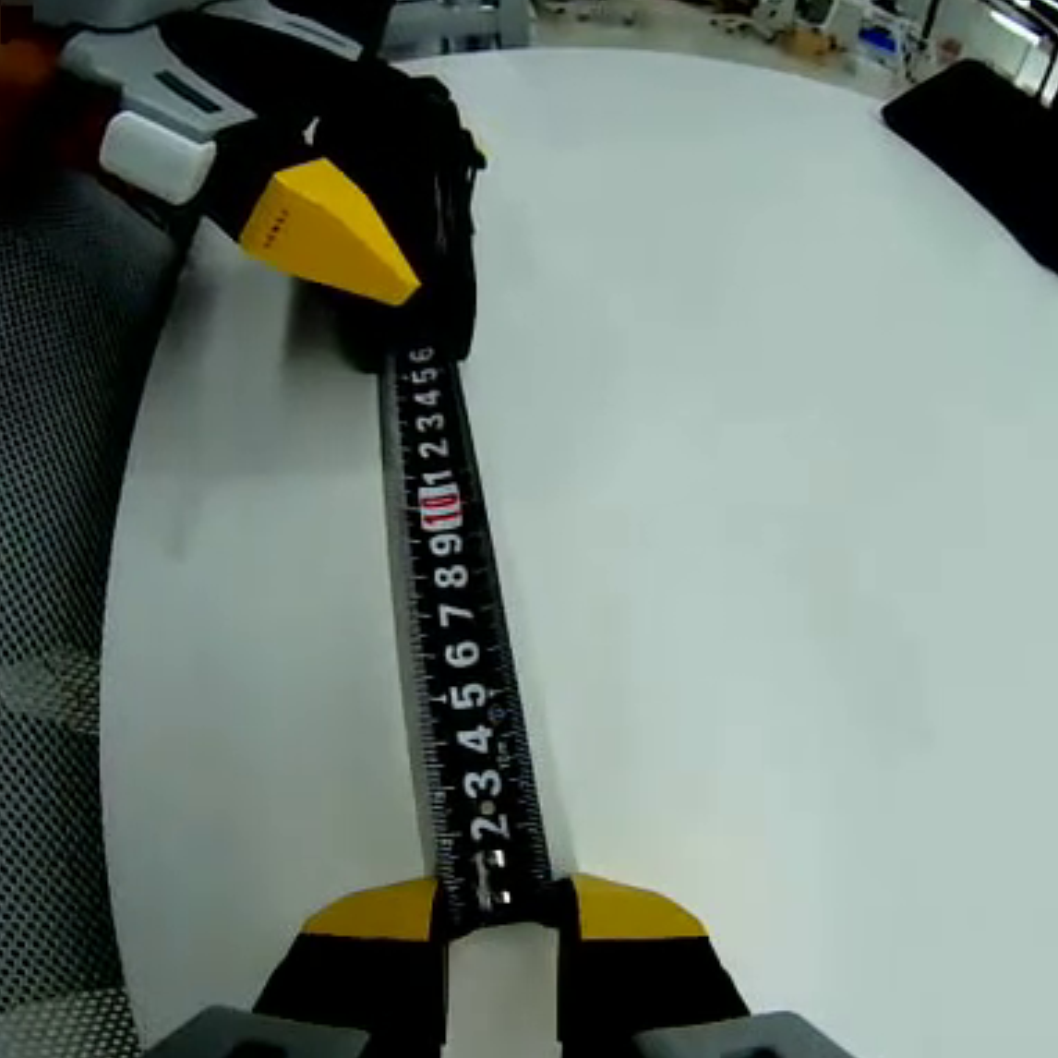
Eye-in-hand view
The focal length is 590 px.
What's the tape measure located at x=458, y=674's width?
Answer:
0.023 metres wide.
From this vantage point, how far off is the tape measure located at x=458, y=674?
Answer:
It's about 0.124 metres away.
